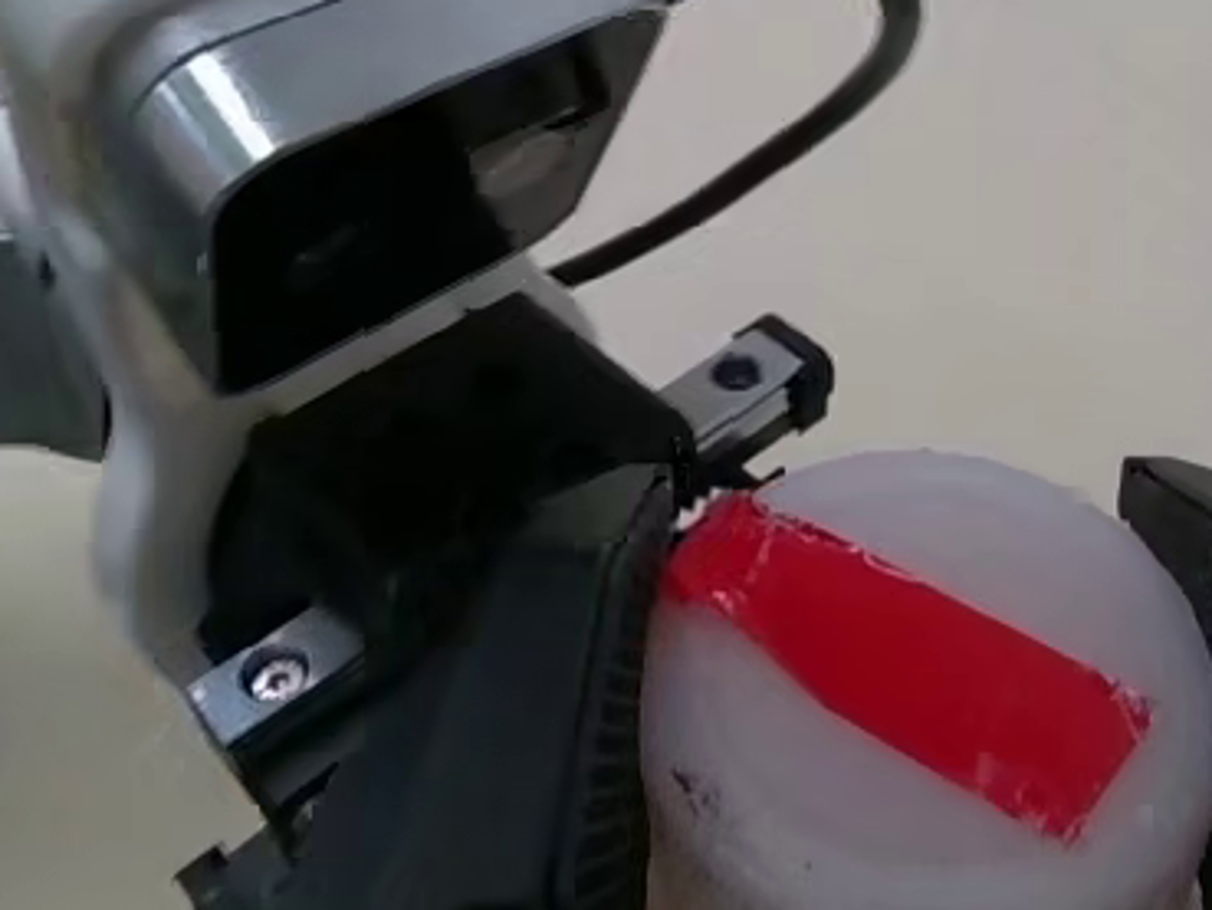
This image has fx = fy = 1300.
Can you estimate how long the red label strip located at (1016, 721) is?
(a) 0.031 m (b) 0.057 m
(a) 0.031 m
What's the z-distance of the red label strip located at (1016, 721) from the camera?
(a) 0.125 m (b) 0.209 m (c) 0.045 m (d) 0.075 m
(d) 0.075 m
